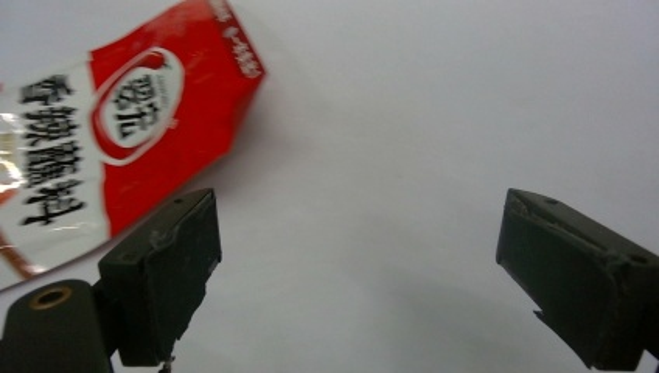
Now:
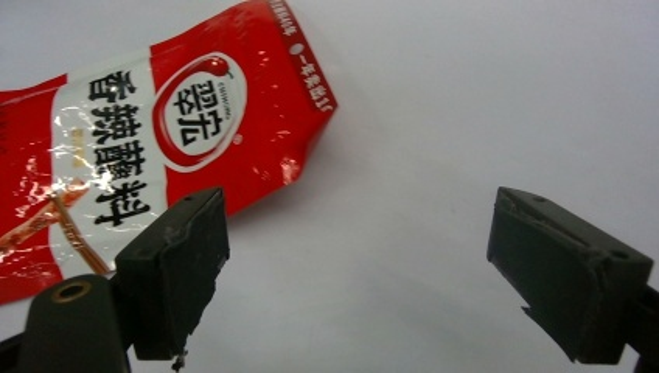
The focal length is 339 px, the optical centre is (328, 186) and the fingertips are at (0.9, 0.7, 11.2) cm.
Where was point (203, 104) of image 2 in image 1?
[141, 98]
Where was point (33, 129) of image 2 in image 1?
out of view
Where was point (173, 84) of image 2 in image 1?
[111, 83]
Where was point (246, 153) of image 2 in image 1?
[181, 136]
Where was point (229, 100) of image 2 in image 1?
[167, 90]
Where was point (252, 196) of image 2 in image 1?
[181, 178]
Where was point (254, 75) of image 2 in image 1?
[191, 65]
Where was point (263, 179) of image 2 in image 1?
[195, 159]
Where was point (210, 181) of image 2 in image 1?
[146, 169]
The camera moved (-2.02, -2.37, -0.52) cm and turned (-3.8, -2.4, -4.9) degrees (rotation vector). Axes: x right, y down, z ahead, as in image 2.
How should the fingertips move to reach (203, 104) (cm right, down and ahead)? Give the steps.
In image 1: (141, 98)
Lens distortion: small
Without the rotation = (141, 98) rotated by (3.8, 2.4, 4.9) degrees = (164, 61)
Disparity in y = 61 - 104 = -43 px
Pixels from centre = 61 - 186 = -125 px
Depth = (focal length * move down - pixels from centre * move ahead) / disparity = (339 * (-2.37) - (-125) * (-0.52)) / (-43) = (-803.43 - 65) / (-43) = -868.43 / (-43) = 20.2 cm
Right of the camera = (x - centre x) * depth / focal length = (203 - 328) * 20.2 / 339 = -7.4 cm
Down from the camera = (y - centre y) * depth / focal length = (104 - 186) * 20.2 / 339 = -4.9 cm
Offset = (right, down, depth) - fingertips = (-7.4, -4.9, 20.2) - (0.9, 0.7, 11.2) = (-8.3, -5.6, 9.0) cm
Between the fingers? no
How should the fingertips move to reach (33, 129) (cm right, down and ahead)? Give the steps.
In image 1: out of view, so can't triangulate
Estimated depth: about 19.6 cm
Right of the camera: about -17.3 cm
Down from the camera: about -3.3 cm
Offset = (right, down, depth) - fingertips = (-17.3, -3.3, 19.6) - (0.9, 0.7, 11.2) = (-18.2, -4.0, 8.4) cm
Between the fingers? no
